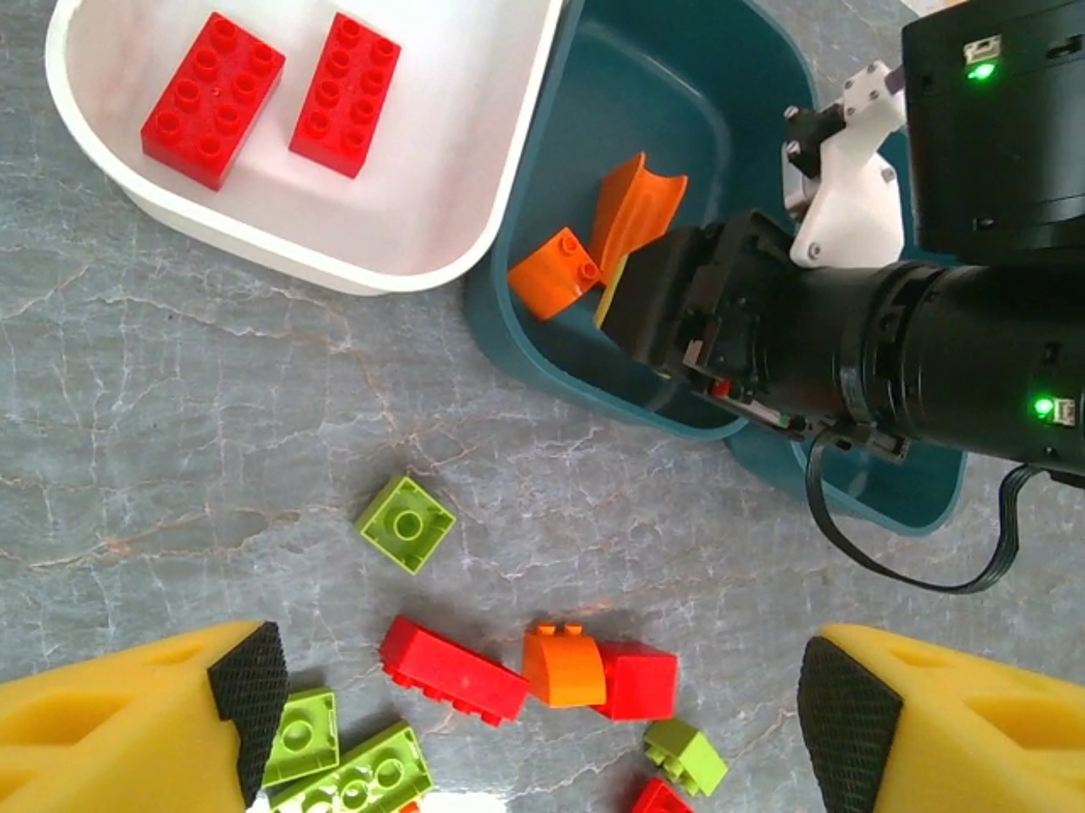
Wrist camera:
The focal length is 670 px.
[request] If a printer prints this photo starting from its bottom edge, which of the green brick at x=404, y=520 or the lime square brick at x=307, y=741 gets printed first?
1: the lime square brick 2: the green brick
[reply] 1
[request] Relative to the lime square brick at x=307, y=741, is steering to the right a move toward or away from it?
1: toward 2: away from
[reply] 2
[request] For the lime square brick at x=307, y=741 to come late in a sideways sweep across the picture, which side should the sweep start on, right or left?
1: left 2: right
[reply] 2
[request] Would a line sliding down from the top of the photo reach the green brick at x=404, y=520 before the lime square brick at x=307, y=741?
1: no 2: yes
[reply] 2
